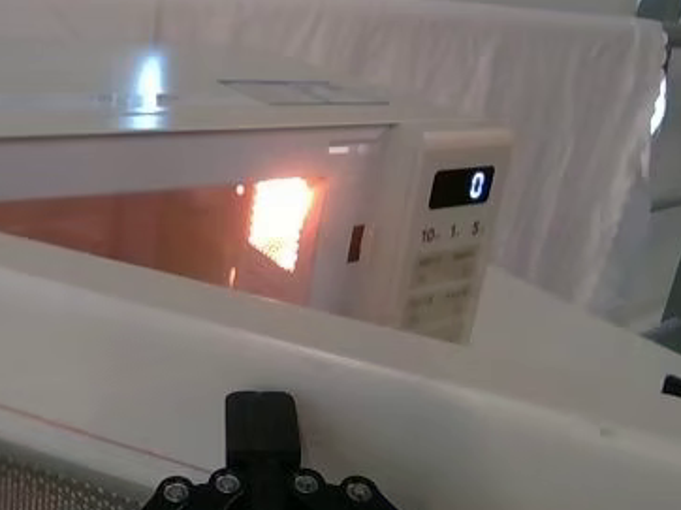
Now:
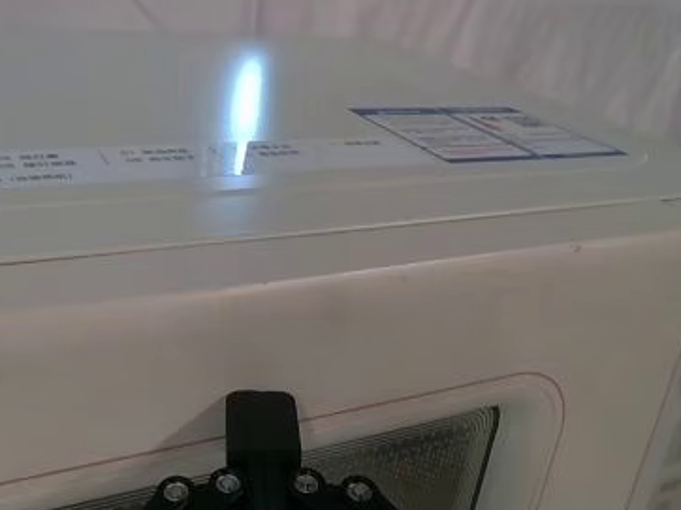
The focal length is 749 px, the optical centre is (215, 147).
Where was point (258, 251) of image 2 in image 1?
[159, 137]
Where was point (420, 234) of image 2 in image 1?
[248, 133]
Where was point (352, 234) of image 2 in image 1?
[210, 132]
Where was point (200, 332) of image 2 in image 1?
[130, 170]
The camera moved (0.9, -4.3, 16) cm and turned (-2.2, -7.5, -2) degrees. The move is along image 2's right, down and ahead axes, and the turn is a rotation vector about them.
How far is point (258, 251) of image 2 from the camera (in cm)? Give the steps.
Same point in image 1: (159, 137)
Lens distortion: small
With the camera's turn undone = (159, 137) rotated by (2.2, 7.5, 2) degrees = (258, 108)
Disparity in y = 108 − 251 = -143 px
Pixels from centre = 108 − 147 = -39 px
Depth = (focal length × move down − pixels from centre × move ahead) / disparity = (749 × (-4.3) − (-39) × 16) / (-143) = (-3220.7 − (-624)) / (-143) = -2596.7 / (-143) = 18.2 cm
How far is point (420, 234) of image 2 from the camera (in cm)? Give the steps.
Same point in image 1: (248, 133)
Lens distortion: small
With the camera's turn undone = (248, 133) rotated by (2.2, 7.5, 2) degrees = (348, 107)
Disparity in y = 107 − 234 = -127 px
Pixels from centre = 107 − 147 = -40 px
Depth = (focal length × move down − pixels from centre × move ahead) / disparity = (749 × (-4.3) − (-40) × 16) / (-127) = (-3220.7 − (-640)) / (-127) = -2580.7 / (-127) = 20.3 cm
